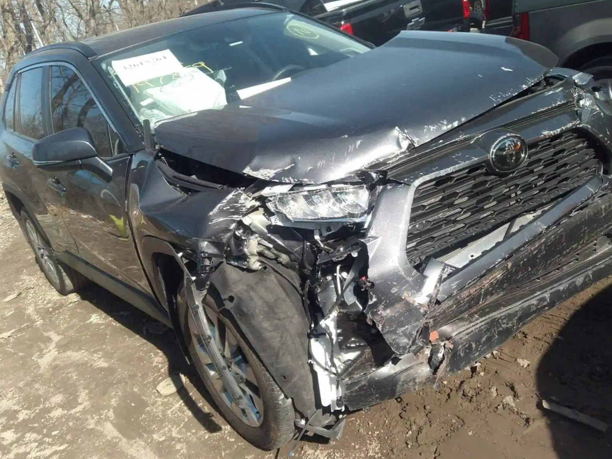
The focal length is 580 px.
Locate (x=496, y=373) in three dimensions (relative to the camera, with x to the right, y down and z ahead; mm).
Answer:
(911, 687, 2765)

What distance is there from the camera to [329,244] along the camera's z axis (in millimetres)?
2112

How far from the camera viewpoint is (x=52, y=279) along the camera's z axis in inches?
205

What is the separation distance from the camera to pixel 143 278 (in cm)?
310

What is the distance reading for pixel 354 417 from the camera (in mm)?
2760

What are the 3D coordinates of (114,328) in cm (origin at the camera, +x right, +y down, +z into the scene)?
(-143, 74, 438)

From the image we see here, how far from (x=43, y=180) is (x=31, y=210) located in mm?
774

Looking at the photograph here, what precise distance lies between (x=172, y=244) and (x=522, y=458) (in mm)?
1679

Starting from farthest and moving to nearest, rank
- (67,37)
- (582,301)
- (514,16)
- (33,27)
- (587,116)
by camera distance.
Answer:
(67,37) → (33,27) → (514,16) → (582,301) → (587,116)

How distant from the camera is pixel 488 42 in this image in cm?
292

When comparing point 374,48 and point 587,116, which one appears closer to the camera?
point 587,116

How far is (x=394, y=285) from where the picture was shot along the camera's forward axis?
200 cm

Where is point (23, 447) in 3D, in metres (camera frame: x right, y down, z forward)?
(-1.59, 1.23, 3.32)

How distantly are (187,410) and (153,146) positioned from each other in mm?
1444

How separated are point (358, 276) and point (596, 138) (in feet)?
4.33

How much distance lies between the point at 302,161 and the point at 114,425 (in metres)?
2.05

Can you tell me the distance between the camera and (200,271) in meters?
2.27

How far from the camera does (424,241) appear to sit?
7.00 ft

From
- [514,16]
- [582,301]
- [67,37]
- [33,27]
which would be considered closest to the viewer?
[582,301]

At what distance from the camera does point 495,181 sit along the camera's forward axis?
89.3 inches

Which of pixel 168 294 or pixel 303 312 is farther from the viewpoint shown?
pixel 168 294

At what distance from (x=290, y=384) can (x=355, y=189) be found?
78cm

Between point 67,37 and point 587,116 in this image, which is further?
point 67,37
